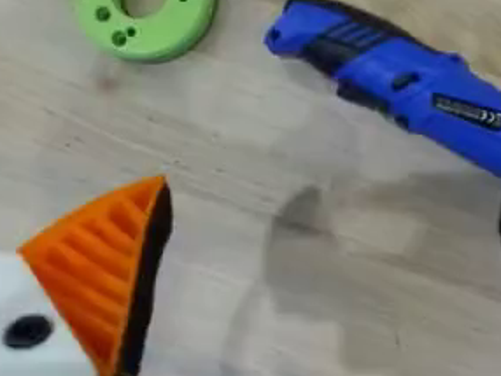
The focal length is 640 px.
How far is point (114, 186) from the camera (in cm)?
42.2
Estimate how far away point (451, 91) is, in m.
0.37
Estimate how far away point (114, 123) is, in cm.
42.4
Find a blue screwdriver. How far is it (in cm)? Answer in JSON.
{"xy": [409, 81], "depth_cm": 37.8}
